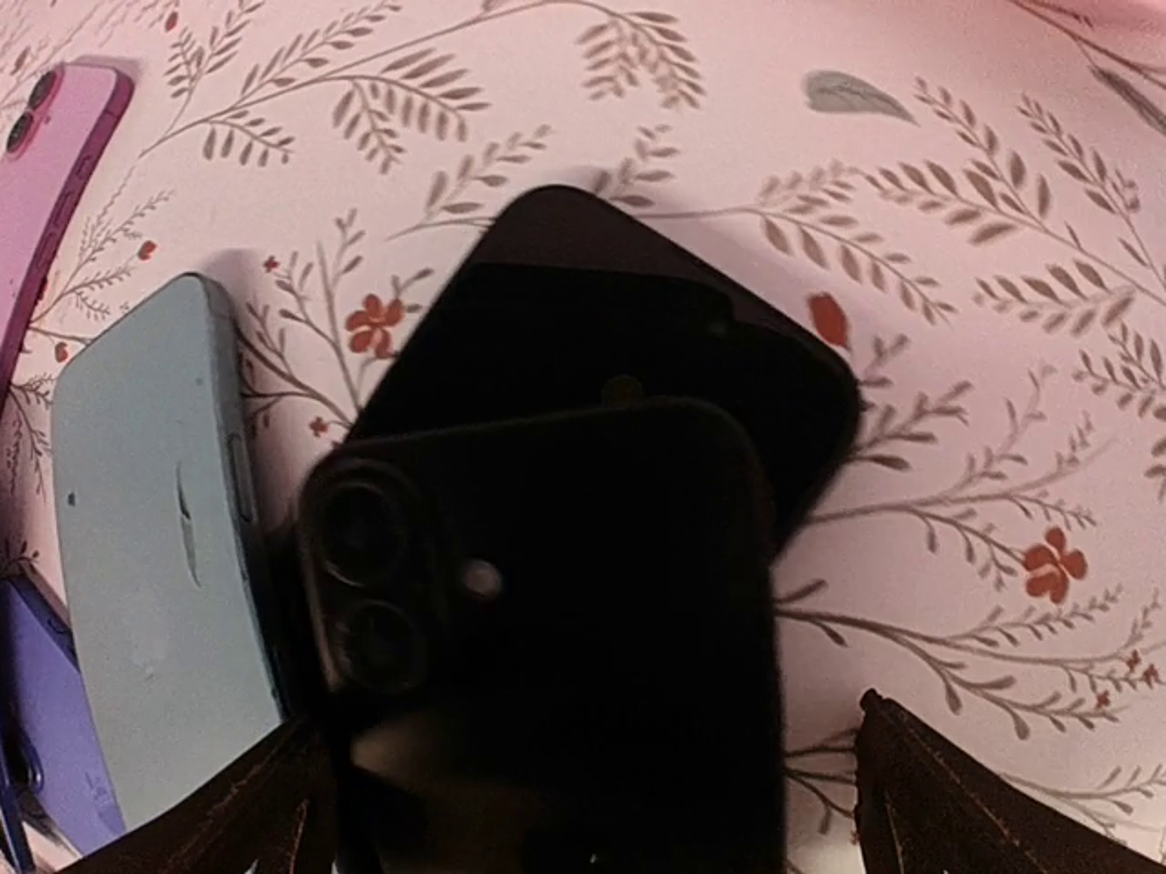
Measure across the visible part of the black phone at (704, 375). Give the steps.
True size ≈ 7.2 cm
Opposite edges: (432, 306), (856, 414)
Size in the image = √((856 - 432)² + (414 - 306)²) = 438 px
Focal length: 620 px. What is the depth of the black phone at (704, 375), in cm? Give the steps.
Depth = focal length × true size / size in the image = 620 × 7.2 / 438 = 10.2 cm
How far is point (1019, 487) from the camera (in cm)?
9.3
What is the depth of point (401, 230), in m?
0.116
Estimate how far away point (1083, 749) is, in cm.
8.5
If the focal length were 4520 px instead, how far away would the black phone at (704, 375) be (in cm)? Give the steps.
Depth = focal length × true size / size in the image = 4520 × 7.2 / 438 = 74.3 cm
